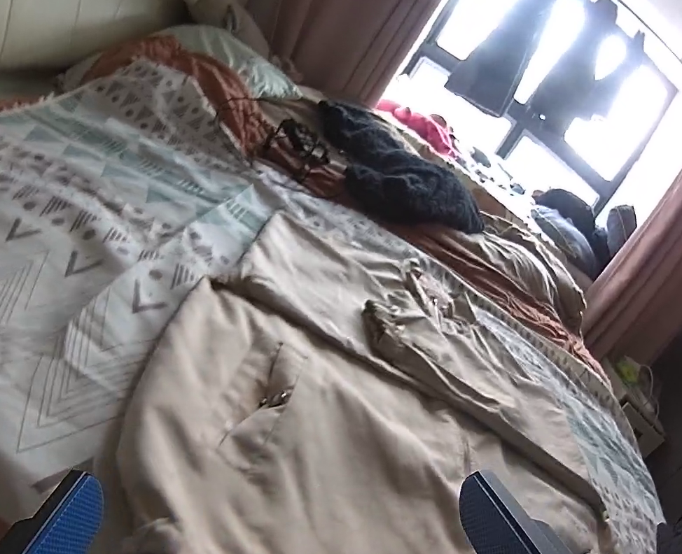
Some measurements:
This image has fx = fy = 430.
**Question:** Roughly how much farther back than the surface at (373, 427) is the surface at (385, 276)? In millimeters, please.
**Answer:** 381 millimeters.

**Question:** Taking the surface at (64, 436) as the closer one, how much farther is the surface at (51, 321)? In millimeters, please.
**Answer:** It's 70 millimeters farther away.

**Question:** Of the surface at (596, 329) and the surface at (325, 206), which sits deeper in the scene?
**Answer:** The surface at (596, 329) is further.

